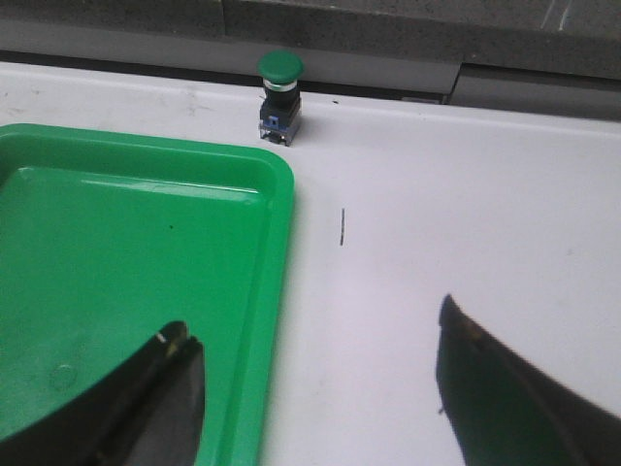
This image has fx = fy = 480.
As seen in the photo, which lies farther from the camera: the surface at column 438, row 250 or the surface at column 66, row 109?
surface at column 66, row 109
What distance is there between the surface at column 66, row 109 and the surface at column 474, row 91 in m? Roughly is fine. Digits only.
0.40
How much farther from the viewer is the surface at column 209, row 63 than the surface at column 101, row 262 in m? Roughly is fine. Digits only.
0.13
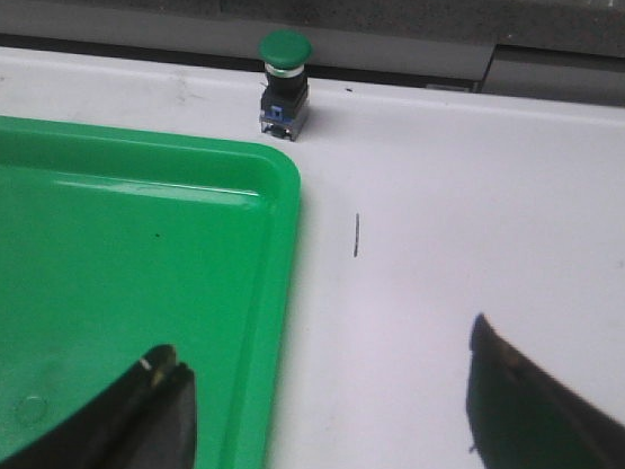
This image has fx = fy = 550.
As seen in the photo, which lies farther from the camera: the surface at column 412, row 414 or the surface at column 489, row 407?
surface at column 412, row 414
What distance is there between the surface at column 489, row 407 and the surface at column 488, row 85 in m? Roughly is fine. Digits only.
0.44
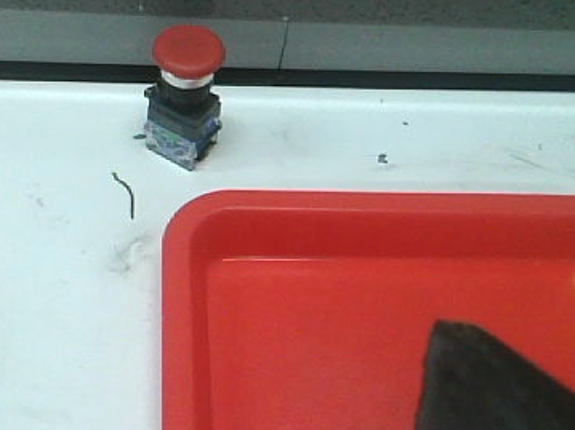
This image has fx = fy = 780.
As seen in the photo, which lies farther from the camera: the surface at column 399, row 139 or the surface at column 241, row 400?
surface at column 399, row 139
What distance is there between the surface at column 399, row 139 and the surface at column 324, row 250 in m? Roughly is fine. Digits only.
0.11
